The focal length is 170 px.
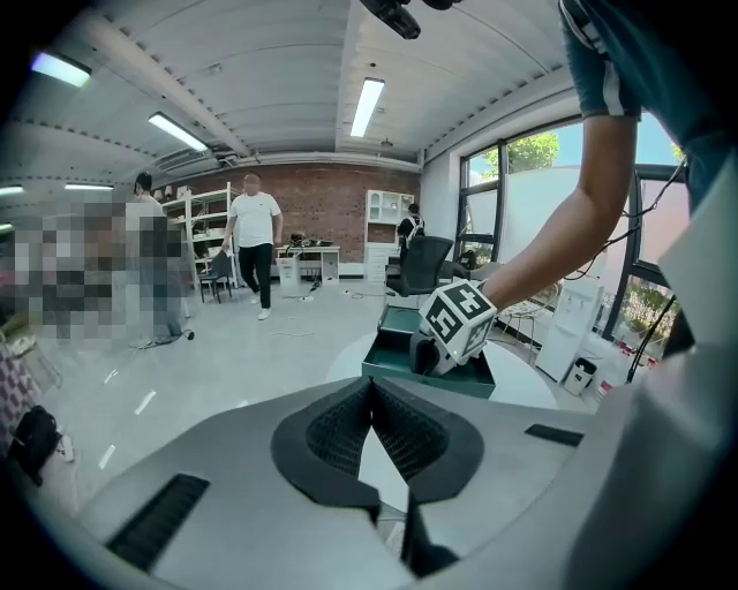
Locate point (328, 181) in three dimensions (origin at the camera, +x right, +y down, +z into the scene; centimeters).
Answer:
(-127.8, -320.5, 452.0)

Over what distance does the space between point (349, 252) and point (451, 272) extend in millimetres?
3105

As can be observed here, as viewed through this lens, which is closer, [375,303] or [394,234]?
[375,303]

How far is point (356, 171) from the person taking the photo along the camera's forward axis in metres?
4.573

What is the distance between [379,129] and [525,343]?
5385 millimetres

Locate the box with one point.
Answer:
(398, 363)

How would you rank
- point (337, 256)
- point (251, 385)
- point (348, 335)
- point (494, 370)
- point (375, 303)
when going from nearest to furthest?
point (494, 370) → point (251, 385) → point (348, 335) → point (375, 303) → point (337, 256)

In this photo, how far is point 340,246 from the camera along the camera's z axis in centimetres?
519.9

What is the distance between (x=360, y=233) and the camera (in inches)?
205.07

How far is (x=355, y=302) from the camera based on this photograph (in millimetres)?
3488

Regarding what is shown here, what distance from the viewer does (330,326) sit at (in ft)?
8.107

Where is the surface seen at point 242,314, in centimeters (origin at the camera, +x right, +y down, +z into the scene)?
(-224.2, 40.2, 261.1)

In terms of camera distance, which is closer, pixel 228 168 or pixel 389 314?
pixel 389 314

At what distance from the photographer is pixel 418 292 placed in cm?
241.2

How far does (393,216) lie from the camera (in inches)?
196.96

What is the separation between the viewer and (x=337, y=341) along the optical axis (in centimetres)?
211.5

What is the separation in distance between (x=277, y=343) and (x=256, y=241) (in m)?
1.576

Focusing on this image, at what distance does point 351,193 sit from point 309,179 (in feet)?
4.231
